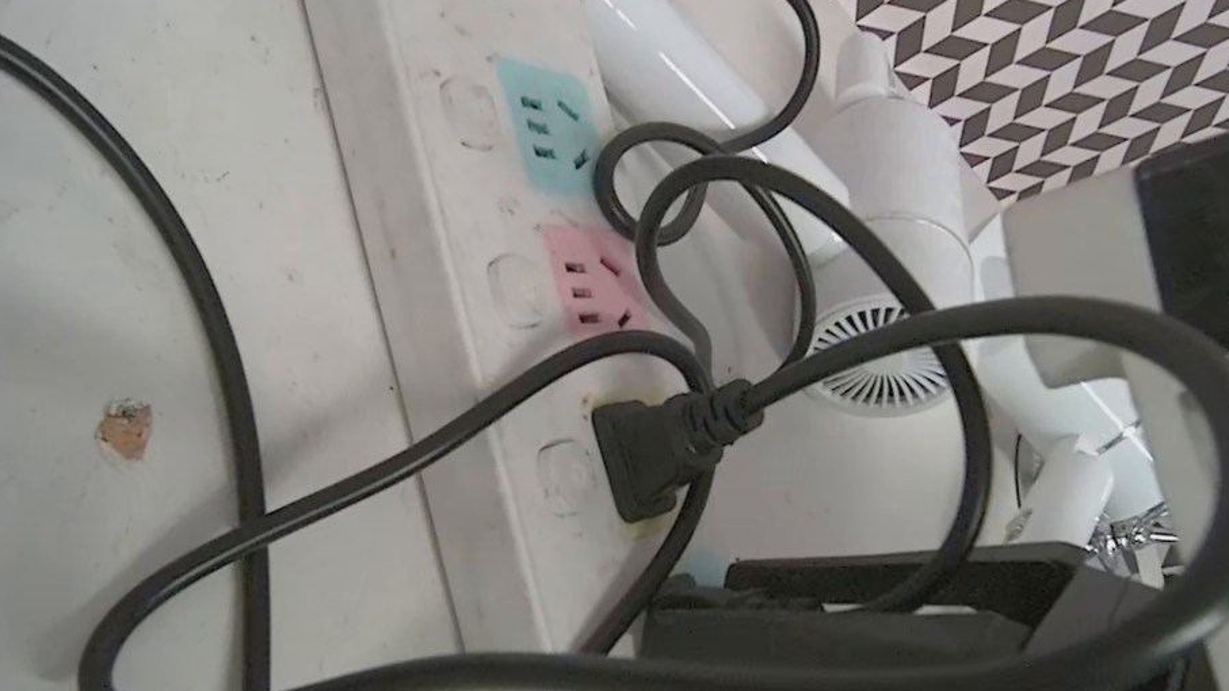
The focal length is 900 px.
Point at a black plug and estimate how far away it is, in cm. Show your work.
Pixel: (661, 441)
Opposite edges: (604, 467), (752, 430)
Span in the image = √((752 - 604)² + (467 - 430)²) = 153 px
Actual span ≈ 3.7 cm
Distance = focal length · actual span / span in the image = 900 · 3.7 / 153 = 21.8 cm
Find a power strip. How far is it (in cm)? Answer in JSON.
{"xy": [462, 86], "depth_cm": 23.2}
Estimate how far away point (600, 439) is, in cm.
22.2
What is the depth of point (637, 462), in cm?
21.9
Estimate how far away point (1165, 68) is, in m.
0.617
